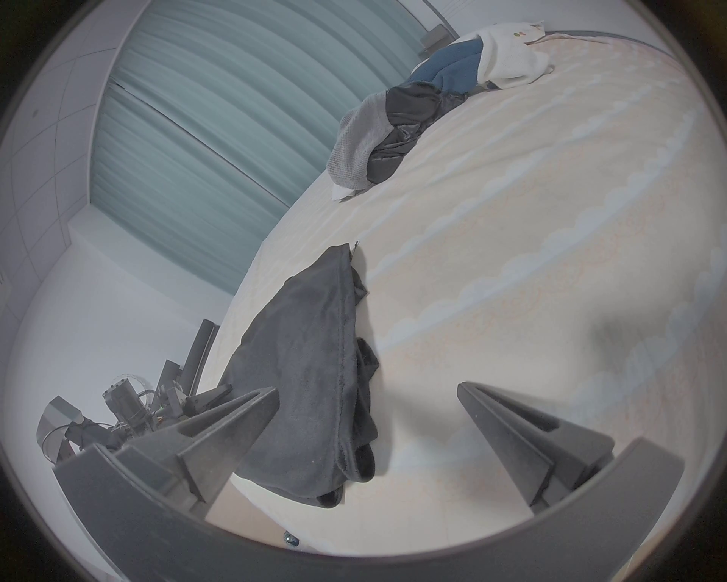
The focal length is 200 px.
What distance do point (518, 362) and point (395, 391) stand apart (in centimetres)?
7.0

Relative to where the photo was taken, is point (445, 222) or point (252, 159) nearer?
point (445, 222)

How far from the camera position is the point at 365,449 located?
97 millimetres

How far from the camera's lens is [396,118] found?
11.29 inches

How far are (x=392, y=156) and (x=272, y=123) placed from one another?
142.6cm

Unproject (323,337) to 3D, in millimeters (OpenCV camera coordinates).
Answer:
(-32, 38, 158)

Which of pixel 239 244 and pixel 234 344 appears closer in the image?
pixel 234 344

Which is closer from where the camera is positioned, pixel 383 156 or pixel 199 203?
pixel 383 156

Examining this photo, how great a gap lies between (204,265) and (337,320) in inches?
102.32

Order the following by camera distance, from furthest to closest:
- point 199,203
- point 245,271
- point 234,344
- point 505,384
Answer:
point 245,271, point 199,203, point 234,344, point 505,384

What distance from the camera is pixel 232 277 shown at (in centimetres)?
212.9

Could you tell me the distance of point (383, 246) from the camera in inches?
7.90

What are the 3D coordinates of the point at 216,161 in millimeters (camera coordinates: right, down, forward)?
(-1190, -1054, 1177)

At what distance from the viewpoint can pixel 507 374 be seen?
73 millimetres

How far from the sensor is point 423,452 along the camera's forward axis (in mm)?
80

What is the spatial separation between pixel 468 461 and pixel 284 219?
1.321 m

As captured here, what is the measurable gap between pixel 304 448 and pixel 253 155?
5.856 ft

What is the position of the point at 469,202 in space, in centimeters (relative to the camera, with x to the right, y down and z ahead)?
(8.8, -7.4, 14.3)

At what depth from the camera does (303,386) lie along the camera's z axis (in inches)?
5.80

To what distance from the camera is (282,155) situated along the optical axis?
4.089 ft

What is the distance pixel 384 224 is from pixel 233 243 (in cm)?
210.6

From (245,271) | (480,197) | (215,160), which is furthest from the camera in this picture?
(245,271)

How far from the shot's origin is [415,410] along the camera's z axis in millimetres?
96
